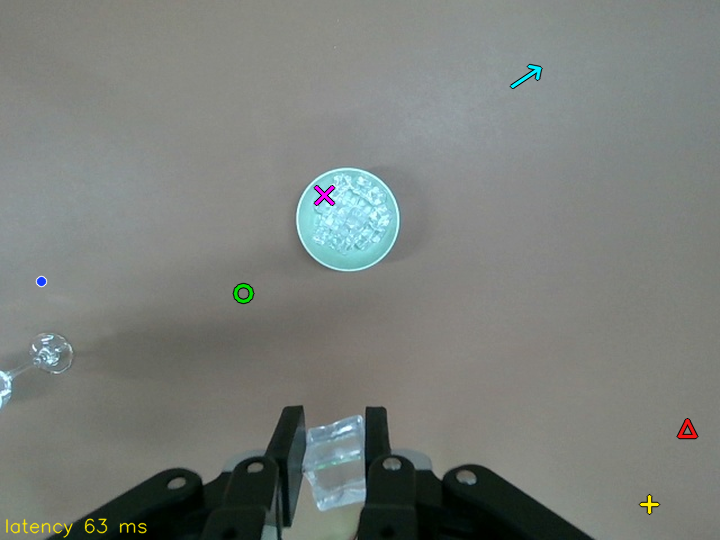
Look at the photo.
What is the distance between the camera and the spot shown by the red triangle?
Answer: Roughly 65.8cm
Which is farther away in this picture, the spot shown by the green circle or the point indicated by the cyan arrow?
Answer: The spot shown by the green circle
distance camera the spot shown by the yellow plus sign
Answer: Roughly 69.3cm
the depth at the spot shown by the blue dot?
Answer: Roughly 66.4cm
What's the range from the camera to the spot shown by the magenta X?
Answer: Roughly 58.2cm
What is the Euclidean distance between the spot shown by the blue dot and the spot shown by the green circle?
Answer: Roughly 31.9cm
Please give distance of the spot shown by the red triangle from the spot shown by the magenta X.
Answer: Roughly 64.9cm
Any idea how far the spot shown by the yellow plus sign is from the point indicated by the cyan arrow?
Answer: Roughly 69.1cm
